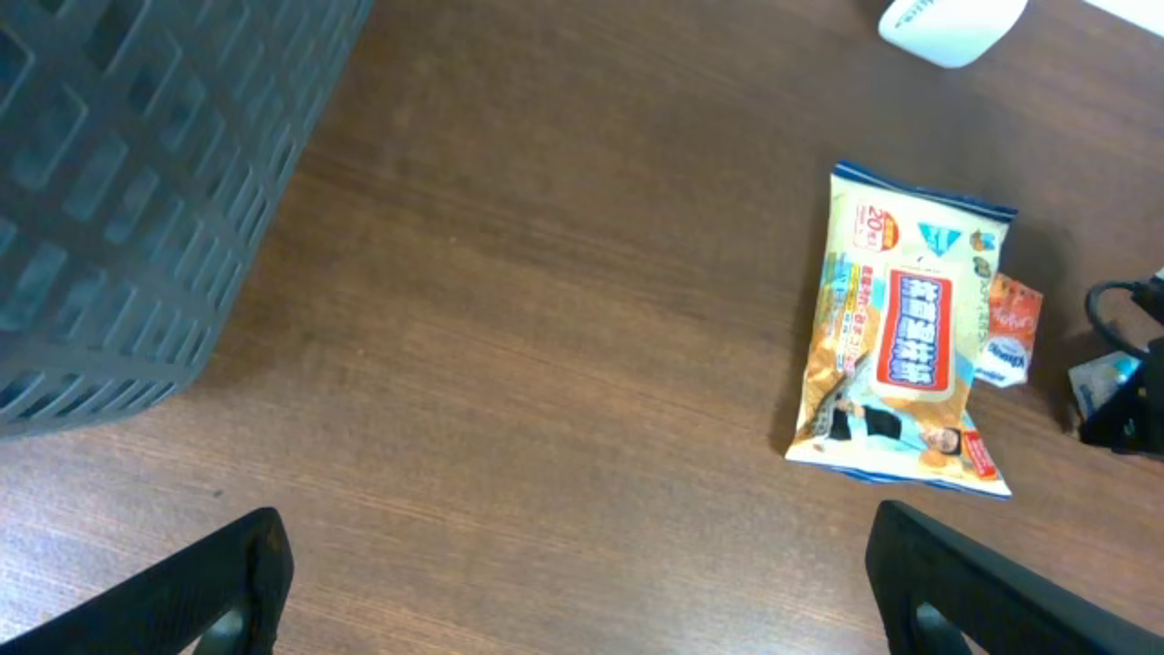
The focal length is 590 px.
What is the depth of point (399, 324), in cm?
36.4
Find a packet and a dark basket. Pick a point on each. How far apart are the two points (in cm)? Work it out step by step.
Packet: pixel (886, 430), depth ~ 38.1 cm
Dark basket: pixel (164, 91), depth ~ 18.6 cm
Gap across the image ~ 35.9 cm
Depth gap = 38.1 - 18.6 = 19.5 cm
Total distance = sqrt(gap across the image**2 + depth gap**2) = sqrt(35.9**2 + 19.5**2) = 40.9 cm
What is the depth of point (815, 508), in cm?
39.6
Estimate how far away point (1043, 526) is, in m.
0.43
